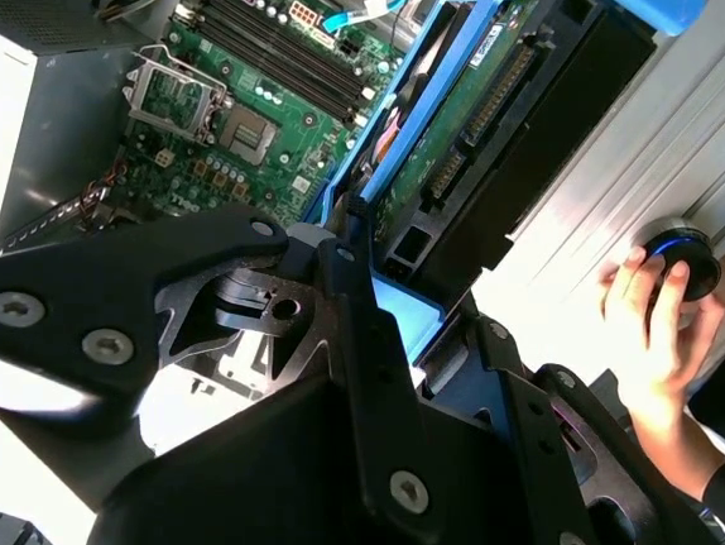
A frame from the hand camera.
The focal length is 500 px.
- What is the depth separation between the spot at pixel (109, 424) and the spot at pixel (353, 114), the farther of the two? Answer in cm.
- 32.7 cm
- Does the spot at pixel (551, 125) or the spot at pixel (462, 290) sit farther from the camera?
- the spot at pixel (462, 290)
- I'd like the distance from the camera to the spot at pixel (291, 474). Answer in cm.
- 6.7 cm
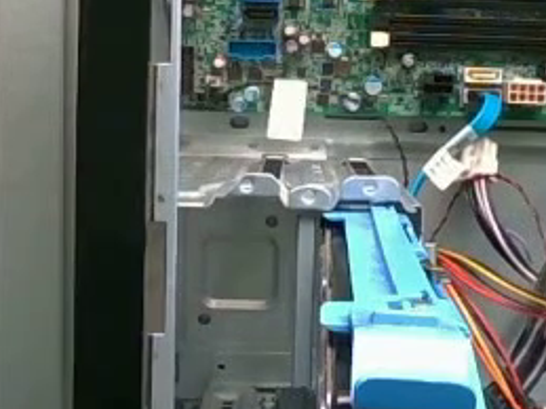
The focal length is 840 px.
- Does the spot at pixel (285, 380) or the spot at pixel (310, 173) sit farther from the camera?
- the spot at pixel (285, 380)
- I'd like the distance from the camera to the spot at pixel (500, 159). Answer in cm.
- 39.3 cm
